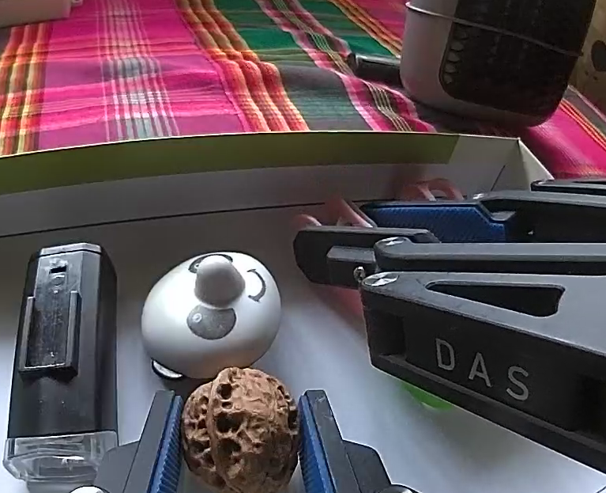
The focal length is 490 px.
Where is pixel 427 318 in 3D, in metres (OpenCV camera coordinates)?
(0.021, 0.012, 0.080)

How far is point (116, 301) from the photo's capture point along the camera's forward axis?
5.35 inches

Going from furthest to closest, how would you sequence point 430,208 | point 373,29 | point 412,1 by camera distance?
1. point 373,29
2. point 412,1
3. point 430,208

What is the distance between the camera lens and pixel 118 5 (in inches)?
12.75

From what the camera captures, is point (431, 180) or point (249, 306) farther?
point (431, 180)

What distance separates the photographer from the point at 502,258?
88 mm

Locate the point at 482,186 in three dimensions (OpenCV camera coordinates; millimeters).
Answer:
(85, -29, 219)

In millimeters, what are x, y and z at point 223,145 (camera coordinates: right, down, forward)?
(-26, -34, 158)

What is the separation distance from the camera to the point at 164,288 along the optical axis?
0.432 ft

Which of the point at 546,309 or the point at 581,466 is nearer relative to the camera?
the point at 546,309

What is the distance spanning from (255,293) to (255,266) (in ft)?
0.043

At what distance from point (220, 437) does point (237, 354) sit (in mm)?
26

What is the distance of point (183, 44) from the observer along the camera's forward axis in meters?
0.284

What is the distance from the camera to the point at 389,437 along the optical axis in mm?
133

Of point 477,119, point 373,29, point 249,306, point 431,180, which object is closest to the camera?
point 249,306

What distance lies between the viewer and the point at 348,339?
15.3cm

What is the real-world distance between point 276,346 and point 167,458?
0.061 meters

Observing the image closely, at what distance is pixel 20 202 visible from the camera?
14.3 cm

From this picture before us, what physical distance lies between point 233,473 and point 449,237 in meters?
0.095

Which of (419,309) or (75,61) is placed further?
(75,61)

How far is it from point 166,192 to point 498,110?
0.210 meters

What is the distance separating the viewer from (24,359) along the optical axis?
0.101 metres

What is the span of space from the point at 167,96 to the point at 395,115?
0.125 m
